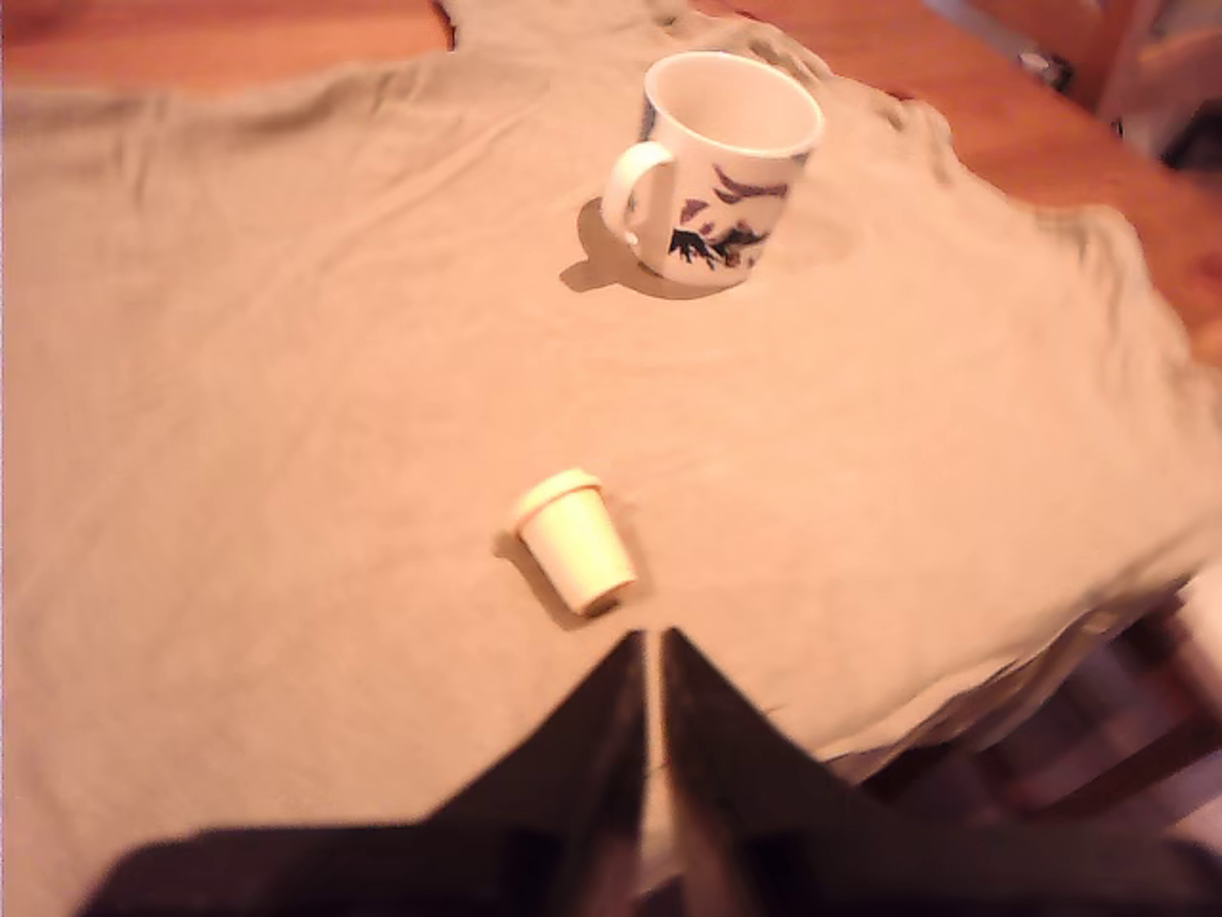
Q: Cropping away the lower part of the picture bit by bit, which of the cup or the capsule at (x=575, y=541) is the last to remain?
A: the cup
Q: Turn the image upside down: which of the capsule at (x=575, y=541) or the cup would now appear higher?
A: the capsule
